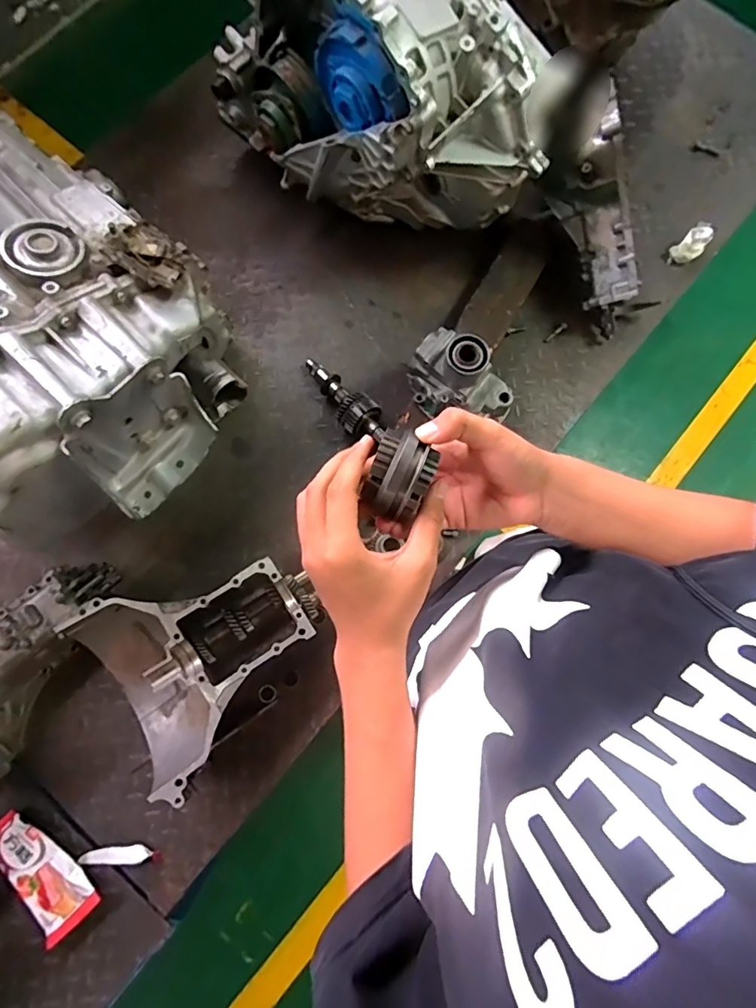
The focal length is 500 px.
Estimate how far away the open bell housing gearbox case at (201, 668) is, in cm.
74.6
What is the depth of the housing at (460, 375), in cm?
79.4
